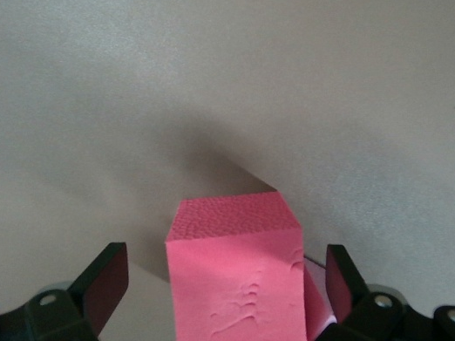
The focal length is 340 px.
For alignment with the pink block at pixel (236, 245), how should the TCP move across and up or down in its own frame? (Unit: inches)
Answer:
right 0.2, then up 0.6
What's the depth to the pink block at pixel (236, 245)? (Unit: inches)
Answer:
5.9
